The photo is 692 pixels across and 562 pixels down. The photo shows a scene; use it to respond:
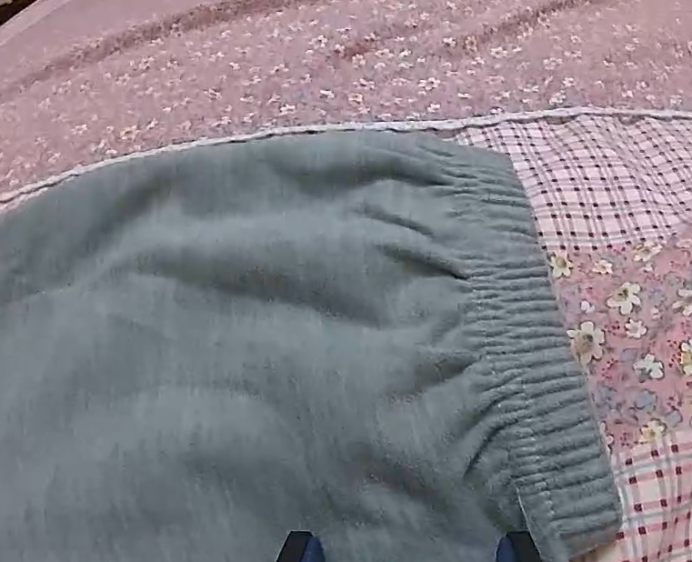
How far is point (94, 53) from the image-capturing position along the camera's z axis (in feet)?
1.314

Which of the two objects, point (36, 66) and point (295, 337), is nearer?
point (295, 337)

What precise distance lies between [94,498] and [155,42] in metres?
0.365

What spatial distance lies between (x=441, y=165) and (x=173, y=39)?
0.303 m

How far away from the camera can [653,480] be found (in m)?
0.112

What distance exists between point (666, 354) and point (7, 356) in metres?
0.200

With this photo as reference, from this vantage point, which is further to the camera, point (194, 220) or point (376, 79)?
point (376, 79)

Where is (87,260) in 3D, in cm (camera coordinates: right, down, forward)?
(-8.8, -1.1, 17.7)

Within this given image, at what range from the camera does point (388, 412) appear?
0.406 feet

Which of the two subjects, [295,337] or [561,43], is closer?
[295,337]

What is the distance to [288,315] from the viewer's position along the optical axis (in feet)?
0.490

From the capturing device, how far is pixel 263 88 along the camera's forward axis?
0.291 m

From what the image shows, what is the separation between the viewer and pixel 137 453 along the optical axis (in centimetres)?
12.9

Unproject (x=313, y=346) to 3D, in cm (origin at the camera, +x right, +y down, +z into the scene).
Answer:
(-0.8, 1.6, 14.0)

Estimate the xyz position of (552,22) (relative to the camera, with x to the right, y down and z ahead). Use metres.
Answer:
(0.127, -0.178, 0.324)

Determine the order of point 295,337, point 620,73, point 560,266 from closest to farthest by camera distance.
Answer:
1. point 295,337
2. point 560,266
3. point 620,73

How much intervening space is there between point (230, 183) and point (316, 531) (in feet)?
0.373

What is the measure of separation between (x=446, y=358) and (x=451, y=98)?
16.7 cm

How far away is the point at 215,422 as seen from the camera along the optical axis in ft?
0.429

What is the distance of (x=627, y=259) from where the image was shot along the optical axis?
0.169m

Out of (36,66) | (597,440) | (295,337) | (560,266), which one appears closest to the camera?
(597,440)

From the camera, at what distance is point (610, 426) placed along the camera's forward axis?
123 millimetres

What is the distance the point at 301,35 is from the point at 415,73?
0.336ft
